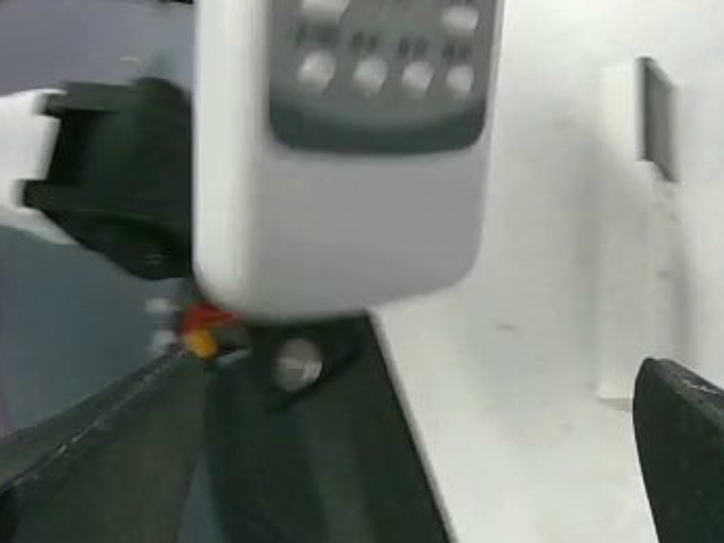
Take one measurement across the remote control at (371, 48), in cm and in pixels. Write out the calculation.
Actual size ≈ 5.0 cm
Edge pixels: (196, 40), (496, 54)
Size in pixels = √((496 - 196)² + (54 - 40)²) = 300 px
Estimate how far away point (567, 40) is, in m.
0.42
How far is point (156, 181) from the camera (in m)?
0.38
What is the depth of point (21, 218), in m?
0.39
